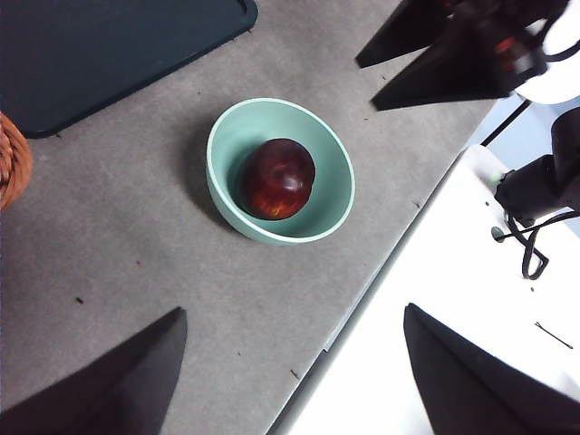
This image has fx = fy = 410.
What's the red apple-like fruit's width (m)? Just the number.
0.059

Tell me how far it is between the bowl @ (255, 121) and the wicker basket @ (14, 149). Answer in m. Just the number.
0.173

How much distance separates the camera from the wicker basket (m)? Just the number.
0.225

